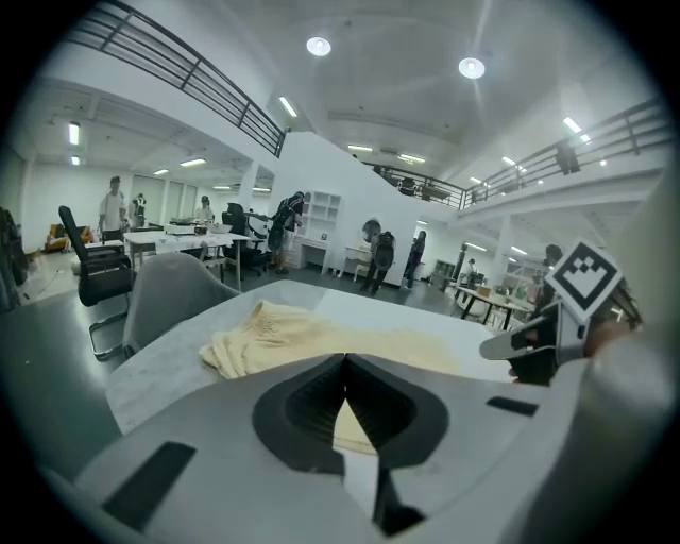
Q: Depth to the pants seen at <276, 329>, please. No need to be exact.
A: 11 in
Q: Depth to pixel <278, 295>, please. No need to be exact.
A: 20 in
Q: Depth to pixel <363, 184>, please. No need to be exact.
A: 142 in
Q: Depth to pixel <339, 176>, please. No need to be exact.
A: 143 in
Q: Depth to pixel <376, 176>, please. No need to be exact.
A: 139 in
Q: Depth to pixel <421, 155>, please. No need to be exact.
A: 240 in
